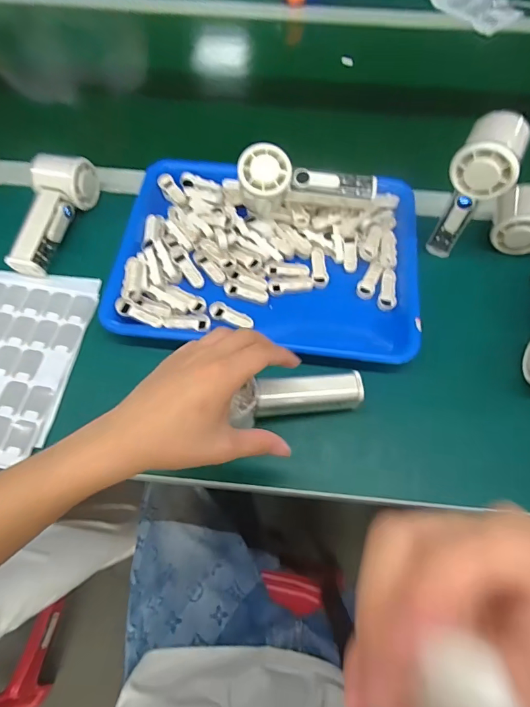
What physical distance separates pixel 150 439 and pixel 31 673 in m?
0.896

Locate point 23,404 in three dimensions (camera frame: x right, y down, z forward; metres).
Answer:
(-0.243, 0.051, 0.411)

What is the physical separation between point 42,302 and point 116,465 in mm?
288

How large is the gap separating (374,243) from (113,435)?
35.5 centimetres

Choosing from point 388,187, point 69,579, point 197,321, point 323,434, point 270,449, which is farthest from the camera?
point 69,579

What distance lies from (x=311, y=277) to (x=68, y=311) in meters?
0.276

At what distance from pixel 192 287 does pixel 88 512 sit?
1.404 feet

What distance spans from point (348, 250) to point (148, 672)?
0.514 metres

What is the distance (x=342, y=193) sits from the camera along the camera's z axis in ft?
1.476

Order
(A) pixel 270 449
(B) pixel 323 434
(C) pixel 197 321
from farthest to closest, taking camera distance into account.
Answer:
(C) pixel 197 321
(B) pixel 323 434
(A) pixel 270 449

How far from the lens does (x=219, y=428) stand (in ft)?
0.919

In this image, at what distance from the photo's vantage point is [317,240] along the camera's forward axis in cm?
47.9

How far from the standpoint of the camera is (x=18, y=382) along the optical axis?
422 millimetres

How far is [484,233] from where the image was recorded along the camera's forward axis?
484mm

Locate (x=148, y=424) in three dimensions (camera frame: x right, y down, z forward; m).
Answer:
(-0.074, 0.046, 0.262)

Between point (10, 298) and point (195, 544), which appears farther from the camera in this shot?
point (195, 544)

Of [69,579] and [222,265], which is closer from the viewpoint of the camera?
[222,265]

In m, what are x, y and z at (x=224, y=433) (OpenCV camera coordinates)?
(-0.028, 0.055, 0.282)

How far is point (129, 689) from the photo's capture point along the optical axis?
0.446 m

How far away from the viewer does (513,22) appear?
27.04 inches

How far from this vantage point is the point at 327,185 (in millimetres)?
445

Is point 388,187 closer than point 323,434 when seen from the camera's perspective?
No

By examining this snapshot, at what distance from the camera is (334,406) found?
38.9 cm
